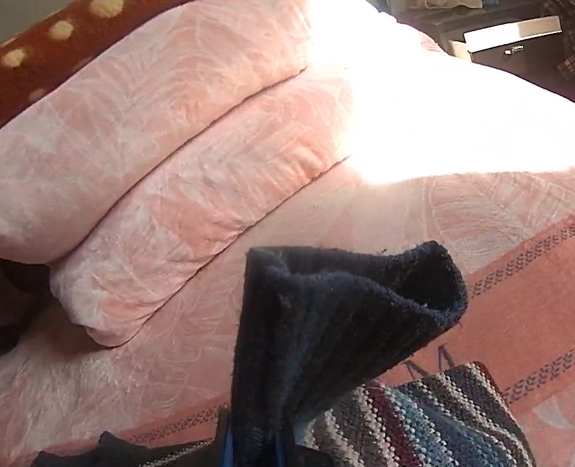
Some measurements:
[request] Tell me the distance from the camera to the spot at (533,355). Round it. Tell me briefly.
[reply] About 27 centimeters from the camera.
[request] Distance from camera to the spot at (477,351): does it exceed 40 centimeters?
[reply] No.
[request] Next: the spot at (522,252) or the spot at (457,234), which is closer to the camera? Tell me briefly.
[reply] The spot at (522,252), I think.
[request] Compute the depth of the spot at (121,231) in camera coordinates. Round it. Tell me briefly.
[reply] Roughly 49 centimeters from the viewpoint.
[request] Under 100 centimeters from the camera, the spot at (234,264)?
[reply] Yes.
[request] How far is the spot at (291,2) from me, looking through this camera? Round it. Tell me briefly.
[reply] The spot at (291,2) sits about 53 centimeters away.
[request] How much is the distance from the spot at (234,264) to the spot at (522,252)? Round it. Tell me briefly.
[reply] My estimate is 36 centimeters.
